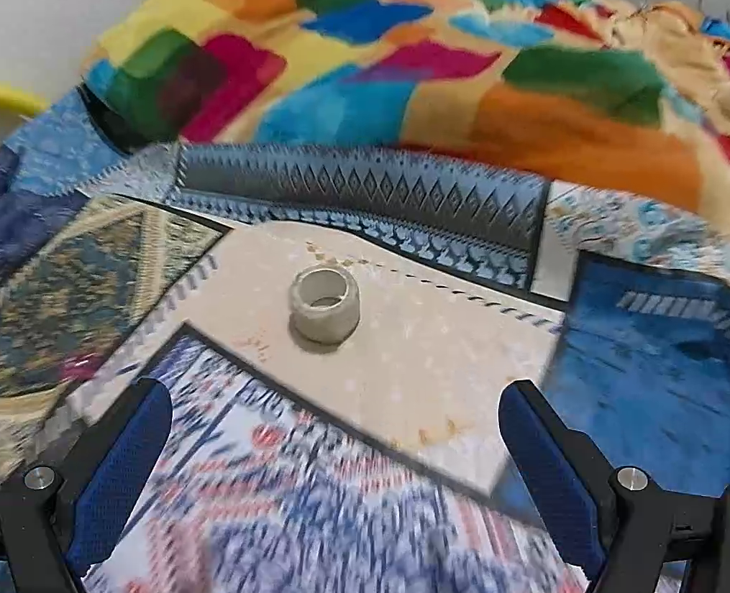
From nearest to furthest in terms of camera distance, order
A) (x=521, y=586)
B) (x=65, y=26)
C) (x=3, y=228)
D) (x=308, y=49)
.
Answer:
(x=521, y=586)
(x=3, y=228)
(x=308, y=49)
(x=65, y=26)

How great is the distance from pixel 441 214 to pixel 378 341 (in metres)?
0.127

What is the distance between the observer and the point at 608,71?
0.295m

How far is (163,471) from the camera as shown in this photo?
194 mm

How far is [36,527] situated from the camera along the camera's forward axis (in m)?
0.053

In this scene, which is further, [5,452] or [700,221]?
[700,221]

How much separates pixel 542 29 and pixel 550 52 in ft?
0.765

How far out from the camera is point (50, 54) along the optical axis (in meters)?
0.842

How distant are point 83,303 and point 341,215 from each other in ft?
0.709

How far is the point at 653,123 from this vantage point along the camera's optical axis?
0.923 ft

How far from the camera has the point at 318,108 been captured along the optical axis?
0.372 m

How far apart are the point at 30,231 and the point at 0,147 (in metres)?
0.261

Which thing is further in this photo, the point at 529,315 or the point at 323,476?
the point at 529,315

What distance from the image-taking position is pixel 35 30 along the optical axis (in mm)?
761

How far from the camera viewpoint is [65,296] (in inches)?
10.82

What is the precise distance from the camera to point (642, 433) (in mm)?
187

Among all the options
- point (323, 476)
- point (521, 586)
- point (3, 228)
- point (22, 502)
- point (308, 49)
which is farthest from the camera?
point (308, 49)

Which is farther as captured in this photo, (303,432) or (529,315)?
(529,315)

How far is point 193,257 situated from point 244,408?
4.79 inches

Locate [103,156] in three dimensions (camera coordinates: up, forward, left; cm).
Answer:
(19.5, 52.6, 36.8)

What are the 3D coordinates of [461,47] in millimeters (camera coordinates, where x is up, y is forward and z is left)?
(268, 422, -110)

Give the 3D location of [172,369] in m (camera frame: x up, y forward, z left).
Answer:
(-0.042, 0.230, 0.107)

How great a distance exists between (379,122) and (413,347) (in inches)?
7.54
